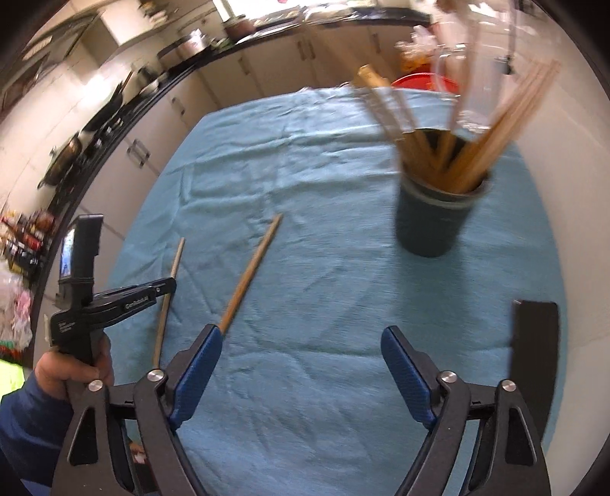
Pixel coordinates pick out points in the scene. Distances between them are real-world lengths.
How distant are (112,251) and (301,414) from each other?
1045 millimetres

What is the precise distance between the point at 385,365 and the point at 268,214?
0.214 m

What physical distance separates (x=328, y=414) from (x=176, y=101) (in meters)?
1.520

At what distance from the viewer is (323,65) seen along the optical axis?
96.7 cm

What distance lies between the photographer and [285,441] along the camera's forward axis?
171mm

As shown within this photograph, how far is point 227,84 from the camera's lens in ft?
3.744

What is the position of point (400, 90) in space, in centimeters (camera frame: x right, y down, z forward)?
(20.3, -35.4, 34.7)

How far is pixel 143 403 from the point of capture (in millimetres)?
54

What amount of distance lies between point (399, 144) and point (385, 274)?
0.397ft

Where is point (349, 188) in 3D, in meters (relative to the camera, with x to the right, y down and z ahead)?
(0.060, -0.092, 0.269)

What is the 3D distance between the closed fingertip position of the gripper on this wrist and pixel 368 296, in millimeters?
105

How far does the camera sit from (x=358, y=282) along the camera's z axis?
0.221 metres

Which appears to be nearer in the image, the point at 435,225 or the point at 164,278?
the point at 435,225

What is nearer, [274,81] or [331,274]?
[331,274]

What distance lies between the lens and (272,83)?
1.124 m

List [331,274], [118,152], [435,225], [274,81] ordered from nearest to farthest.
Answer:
[435,225]
[331,274]
[118,152]
[274,81]

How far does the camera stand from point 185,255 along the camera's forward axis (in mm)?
297

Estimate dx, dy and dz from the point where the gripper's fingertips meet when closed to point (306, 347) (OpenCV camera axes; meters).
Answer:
(0.004, 0.040, 0.078)

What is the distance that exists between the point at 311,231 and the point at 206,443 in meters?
0.267

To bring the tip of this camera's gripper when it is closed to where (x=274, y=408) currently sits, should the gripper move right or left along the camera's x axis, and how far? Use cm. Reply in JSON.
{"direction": "left", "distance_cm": 2.5}

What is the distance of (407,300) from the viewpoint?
20.1cm

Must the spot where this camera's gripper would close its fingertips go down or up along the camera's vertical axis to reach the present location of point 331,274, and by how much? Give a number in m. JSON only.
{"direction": "up", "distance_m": 0.027}

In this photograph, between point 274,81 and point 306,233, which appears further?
point 274,81

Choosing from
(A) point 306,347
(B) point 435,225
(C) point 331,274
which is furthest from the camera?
(C) point 331,274

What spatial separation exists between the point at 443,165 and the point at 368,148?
6.18 inches

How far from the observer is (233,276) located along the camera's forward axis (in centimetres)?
26.1

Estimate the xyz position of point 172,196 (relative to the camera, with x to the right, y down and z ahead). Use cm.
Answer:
(-23.2, -12.3, 36.8)
